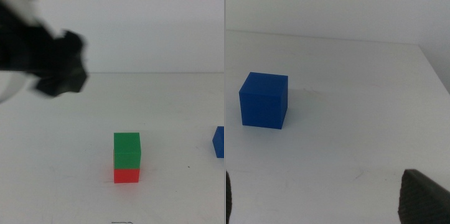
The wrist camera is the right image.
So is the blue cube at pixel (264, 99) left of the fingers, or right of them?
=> left
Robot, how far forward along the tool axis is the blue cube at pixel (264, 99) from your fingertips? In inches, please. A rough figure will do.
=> 9
